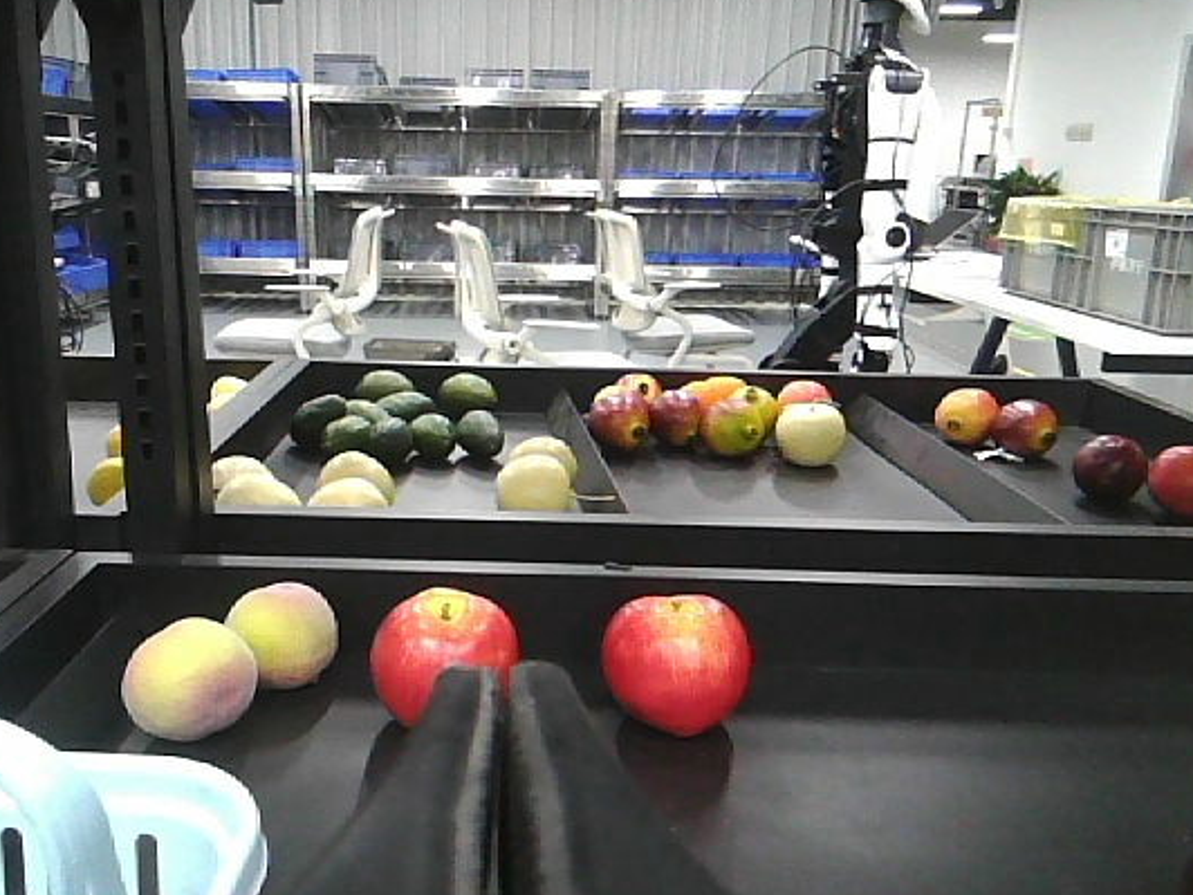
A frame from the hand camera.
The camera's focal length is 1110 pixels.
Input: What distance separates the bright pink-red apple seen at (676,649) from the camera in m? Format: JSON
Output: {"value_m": 0.702}
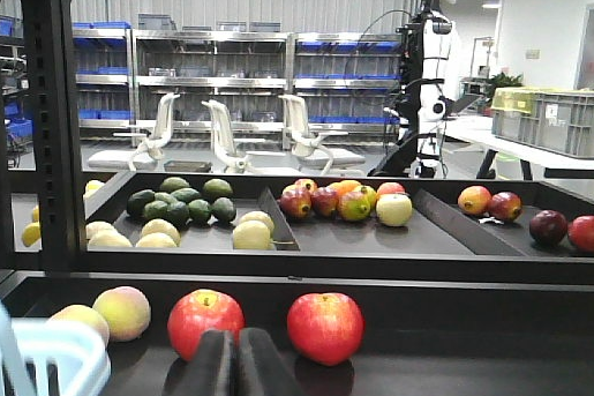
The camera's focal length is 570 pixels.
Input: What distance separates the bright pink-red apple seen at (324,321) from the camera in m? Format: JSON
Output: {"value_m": 0.703}
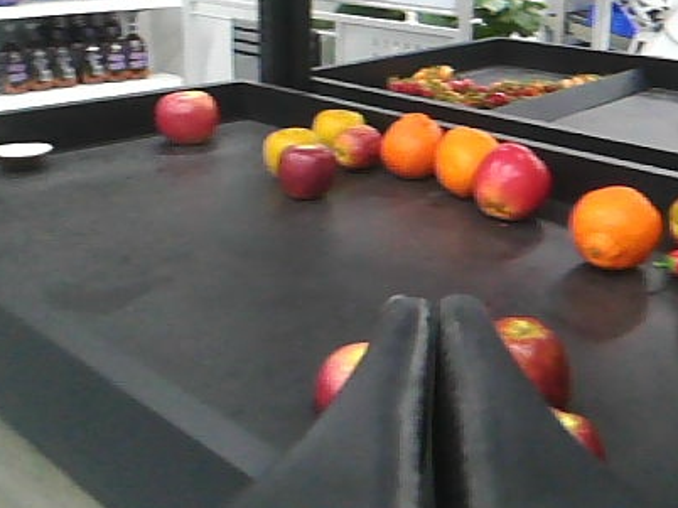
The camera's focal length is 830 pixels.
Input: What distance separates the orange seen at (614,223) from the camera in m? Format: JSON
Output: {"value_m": 0.872}
